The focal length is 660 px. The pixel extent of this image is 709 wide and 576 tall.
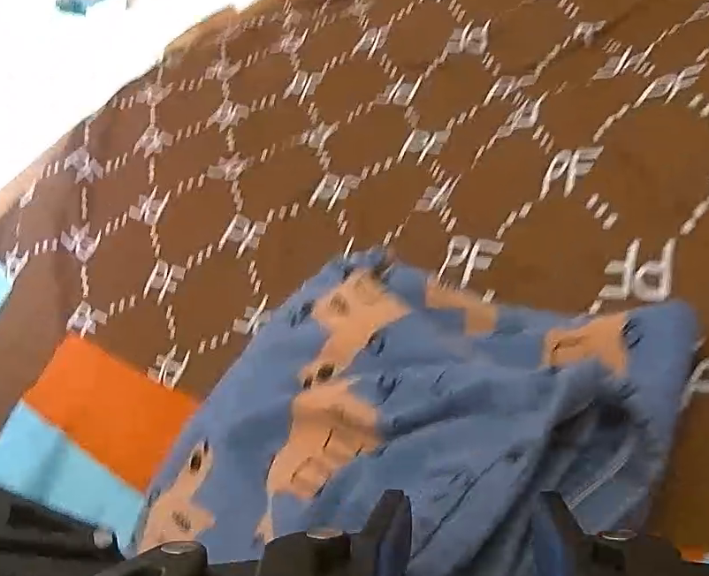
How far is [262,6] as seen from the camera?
704 millimetres

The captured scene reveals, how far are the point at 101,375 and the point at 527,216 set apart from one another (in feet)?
1.032

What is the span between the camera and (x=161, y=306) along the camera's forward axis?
0.472m

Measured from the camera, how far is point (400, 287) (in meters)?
0.330

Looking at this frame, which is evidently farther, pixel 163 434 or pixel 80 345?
pixel 80 345

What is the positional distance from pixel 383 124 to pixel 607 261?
26.2cm

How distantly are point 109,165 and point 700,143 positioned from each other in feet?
1.577

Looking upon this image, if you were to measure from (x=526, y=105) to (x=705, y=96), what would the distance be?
13.3 cm

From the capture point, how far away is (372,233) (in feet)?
1.376

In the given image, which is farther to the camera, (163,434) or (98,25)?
(98,25)

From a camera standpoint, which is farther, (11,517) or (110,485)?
(110,485)

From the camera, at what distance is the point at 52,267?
50.7 centimetres

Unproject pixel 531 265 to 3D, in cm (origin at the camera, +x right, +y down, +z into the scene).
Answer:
(8.3, -1.1, 30.3)

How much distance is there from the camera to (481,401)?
214 mm

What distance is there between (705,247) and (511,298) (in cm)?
9.5

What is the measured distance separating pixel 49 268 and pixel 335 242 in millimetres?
251

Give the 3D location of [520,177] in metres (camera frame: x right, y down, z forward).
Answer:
(0.086, -0.060, 0.341)

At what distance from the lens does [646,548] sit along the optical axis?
8.4 cm

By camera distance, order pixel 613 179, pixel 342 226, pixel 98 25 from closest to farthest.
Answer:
pixel 613 179
pixel 342 226
pixel 98 25

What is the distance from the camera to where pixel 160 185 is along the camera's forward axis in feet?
1.740

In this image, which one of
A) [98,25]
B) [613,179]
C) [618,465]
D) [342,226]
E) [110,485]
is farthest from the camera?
[98,25]

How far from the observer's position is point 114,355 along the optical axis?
18.15 inches

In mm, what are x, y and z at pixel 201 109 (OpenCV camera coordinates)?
(-142, -161, 576)
